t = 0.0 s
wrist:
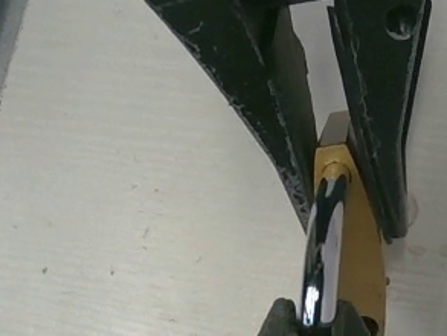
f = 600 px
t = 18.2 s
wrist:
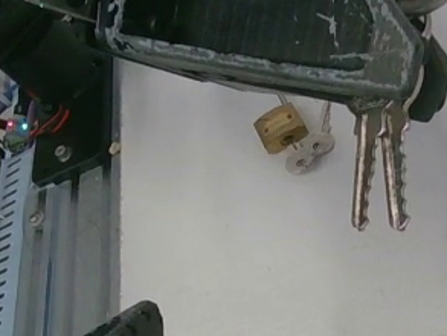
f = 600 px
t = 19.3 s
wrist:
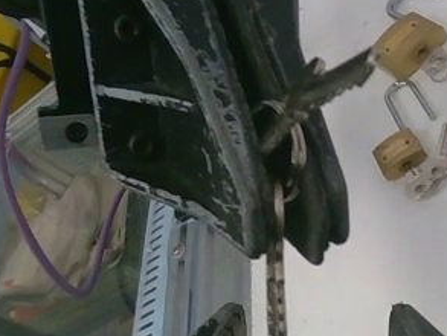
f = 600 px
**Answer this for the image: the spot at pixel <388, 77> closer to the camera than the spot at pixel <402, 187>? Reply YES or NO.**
NO

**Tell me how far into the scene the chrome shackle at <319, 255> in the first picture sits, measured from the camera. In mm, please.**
132 millimeters

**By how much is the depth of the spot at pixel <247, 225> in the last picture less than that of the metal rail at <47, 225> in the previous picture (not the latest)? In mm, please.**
370 millimeters

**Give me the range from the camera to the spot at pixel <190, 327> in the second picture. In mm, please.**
354 millimeters

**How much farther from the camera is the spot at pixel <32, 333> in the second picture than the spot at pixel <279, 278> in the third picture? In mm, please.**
306 millimeters

